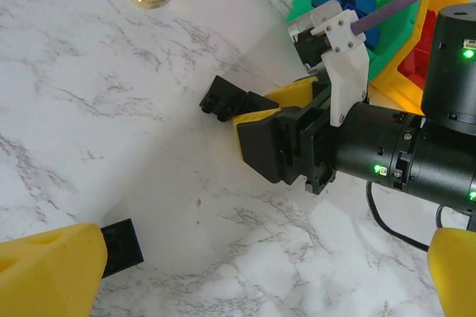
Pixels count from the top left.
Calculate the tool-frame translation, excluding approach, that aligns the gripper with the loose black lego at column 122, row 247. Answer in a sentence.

Aligning the claw with the loose black lego at column 122, row 247 in the gripper frame takes 9.9 centimeters to the left and 10.0 centimeters down.

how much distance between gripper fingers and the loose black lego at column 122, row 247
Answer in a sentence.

The Euclidean distance from the gripper fingertips to the loose black lego at column 122, row 247 is 16.5 centimeters.

